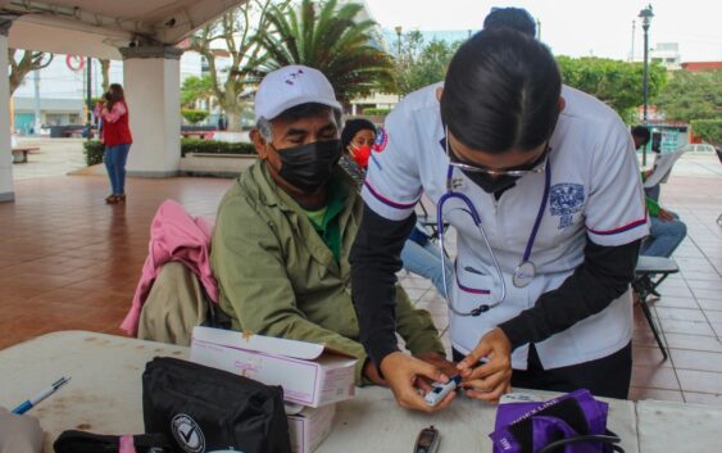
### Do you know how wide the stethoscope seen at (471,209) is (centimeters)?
approximately 15.3 cm

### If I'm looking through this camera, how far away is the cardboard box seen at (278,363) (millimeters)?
approximately 1537 mm

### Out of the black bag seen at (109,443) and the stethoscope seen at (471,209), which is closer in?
the black bag

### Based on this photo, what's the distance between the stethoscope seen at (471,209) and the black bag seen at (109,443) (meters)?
approximately 0.639 m

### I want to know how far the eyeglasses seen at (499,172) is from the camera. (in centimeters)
approximately 151.5 cm

